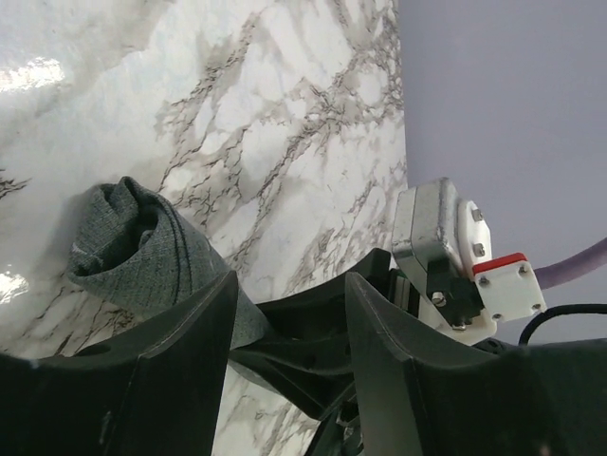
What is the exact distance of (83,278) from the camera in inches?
6.43

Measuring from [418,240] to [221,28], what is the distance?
19.8 cm

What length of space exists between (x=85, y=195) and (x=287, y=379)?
15.5 centimetres

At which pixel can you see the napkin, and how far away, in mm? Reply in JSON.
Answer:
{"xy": [141, 248], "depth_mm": 172}

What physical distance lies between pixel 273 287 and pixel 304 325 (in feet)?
0.298

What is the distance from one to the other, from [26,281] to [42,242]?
0.018 meters

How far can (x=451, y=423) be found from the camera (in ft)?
0.162

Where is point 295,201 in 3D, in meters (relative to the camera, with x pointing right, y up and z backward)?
(-0.010, 0.028, -0.345)

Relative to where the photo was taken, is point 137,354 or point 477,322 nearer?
point 137,354

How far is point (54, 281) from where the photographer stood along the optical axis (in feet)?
0.554

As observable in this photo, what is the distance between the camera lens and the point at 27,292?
16.0 centimetres

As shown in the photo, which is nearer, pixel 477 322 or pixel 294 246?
pixel 477 322

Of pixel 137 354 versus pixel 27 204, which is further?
pixel 27 204

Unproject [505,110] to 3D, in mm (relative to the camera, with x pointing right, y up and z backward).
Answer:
(308, 188, -569)

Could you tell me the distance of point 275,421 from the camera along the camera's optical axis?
0.353m

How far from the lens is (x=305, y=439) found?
41.3 cm

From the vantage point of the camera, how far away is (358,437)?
1.708 ft

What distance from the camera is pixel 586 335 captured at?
0.682 m
